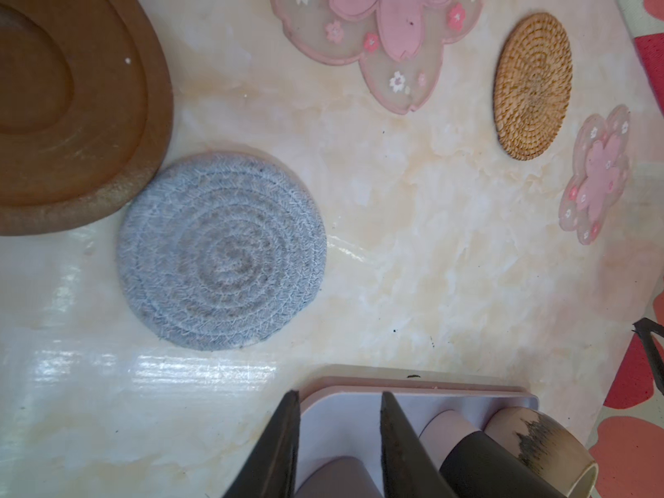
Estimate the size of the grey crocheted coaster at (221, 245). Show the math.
Real size ~ 10.6 cm
Edge pixels: (221, 153), (221, 349)
Size in the image = 349 - 153 = 196 px
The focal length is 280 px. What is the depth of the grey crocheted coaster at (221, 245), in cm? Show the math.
Depth = focal length * real size / size in the image = 280 * 10.6 / 196 = 15.1 cm
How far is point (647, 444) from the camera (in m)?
0.559
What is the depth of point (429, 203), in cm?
22.2
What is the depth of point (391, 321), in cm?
23.1
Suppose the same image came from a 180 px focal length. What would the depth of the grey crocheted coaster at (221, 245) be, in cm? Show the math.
Depth = focal length * real size / size in the image = 180 * 10.6 / 196 = 9.7 cm
